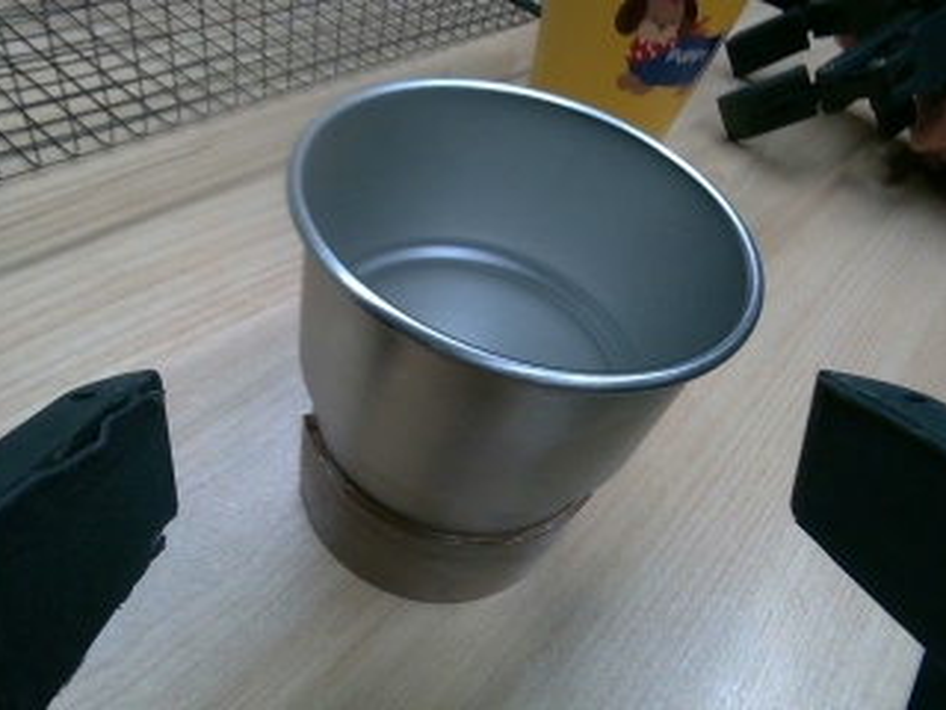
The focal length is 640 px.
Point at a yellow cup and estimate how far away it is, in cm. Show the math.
Position in the image: (625, 51)
Edges: (533, 69), (705, 69)
Apparent span = 705 − 533 = 172 px
Physical span ≈ 6.4 cm
Depth = focal length × physical span ÷ apparent span = 640 × 6.4 ÷ 172 = 23.8 cm
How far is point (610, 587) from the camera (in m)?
0.155
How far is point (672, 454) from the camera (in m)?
0.186
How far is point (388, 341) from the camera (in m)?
0.085
